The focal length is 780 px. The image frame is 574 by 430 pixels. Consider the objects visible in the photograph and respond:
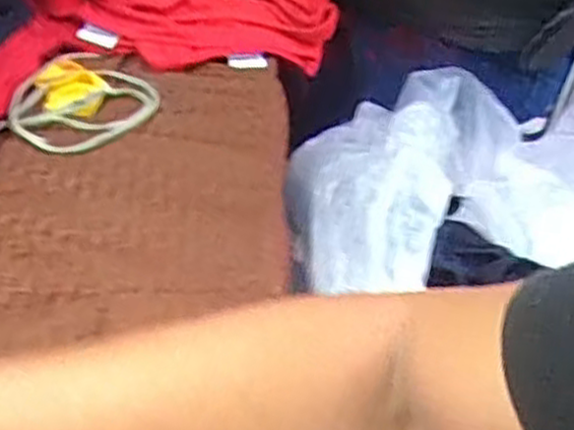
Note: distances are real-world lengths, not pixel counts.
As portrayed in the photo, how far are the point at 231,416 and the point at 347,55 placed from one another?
66.4cm

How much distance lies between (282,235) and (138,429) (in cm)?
33.1

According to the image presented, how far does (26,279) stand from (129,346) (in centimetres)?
26.0

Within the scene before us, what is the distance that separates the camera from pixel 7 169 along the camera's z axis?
609mm

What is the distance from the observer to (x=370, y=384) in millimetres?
277

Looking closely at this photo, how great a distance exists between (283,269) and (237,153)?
13.3 cm

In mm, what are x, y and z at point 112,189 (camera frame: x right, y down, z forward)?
(-132, -19, 599)

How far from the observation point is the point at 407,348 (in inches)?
11.01

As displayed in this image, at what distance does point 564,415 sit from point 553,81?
880 mm

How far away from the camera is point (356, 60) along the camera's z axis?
2.918ft

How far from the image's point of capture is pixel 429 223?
563 millimetres

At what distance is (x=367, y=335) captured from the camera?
0.286 m

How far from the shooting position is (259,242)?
21.90 inches

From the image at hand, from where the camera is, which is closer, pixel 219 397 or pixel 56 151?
pixel 219 397

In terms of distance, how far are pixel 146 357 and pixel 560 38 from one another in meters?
0.792

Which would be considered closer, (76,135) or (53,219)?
(53,219)

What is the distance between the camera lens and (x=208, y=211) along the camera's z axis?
0.580 metres

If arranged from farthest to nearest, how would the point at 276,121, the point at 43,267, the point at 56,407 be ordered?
the point at 276,121 > the point at 43,267 > the point at 56,407

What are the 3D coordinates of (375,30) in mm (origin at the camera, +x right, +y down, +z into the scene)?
(126, -262, 1102)

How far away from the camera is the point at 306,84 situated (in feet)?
2.715

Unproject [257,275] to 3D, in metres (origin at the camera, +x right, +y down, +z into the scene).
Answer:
(-0.019, 0.040, 0.519)

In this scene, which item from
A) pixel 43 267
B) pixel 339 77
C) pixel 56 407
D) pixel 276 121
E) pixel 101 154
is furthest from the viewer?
pixel 339 77
